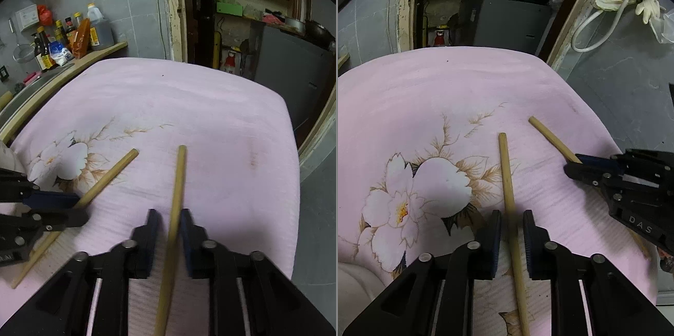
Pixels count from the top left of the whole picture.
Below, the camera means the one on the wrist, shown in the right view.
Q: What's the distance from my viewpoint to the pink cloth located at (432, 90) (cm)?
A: About 15.9 cm
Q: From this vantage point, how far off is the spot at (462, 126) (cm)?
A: About 14.8 cm
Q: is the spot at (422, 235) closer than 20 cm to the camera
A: Yep
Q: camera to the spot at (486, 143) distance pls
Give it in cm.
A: About 14.7 cm
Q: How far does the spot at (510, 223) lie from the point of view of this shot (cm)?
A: About 11.9 cm
